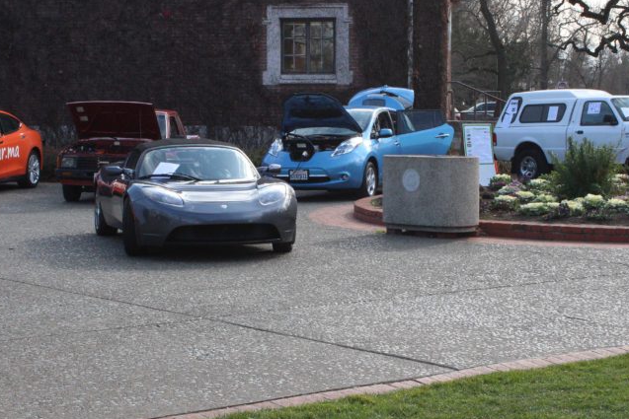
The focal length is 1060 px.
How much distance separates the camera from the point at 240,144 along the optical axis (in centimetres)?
2740

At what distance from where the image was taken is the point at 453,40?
5649 centimetres

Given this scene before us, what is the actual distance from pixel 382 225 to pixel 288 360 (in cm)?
789

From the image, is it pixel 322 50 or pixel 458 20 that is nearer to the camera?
pixel 322 50

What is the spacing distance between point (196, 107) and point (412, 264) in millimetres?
17596

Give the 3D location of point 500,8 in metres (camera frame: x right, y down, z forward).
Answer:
(10.60, -11.50, 60.31)

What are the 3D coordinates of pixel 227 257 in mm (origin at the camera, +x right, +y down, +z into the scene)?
(-935, 520, 11394)

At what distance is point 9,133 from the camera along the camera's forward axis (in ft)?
65.6

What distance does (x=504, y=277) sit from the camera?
9.87 m

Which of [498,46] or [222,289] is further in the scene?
[498,46]

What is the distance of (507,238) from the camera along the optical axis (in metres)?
12.8

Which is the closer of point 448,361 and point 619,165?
point 448,361

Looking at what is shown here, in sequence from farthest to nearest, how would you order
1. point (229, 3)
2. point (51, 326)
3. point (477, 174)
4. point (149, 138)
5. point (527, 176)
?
point (229, 3)
point (527, 176)
point (149, 138)
point (477, 174)
point (51, 326)

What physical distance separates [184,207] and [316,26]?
1682 centimetres

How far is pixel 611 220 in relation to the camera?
13.1m

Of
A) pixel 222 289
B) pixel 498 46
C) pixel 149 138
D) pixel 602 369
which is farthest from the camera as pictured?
pixel 498 46

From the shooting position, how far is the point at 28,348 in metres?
6.93

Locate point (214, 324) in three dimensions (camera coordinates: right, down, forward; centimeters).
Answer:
(-72, 84, 768)

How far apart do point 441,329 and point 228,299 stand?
2050 millimetres

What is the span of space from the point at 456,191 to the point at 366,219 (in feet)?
7.77

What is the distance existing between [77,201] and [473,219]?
8.31 meters

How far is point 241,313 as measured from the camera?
26.7 feet

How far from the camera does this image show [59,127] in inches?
1103
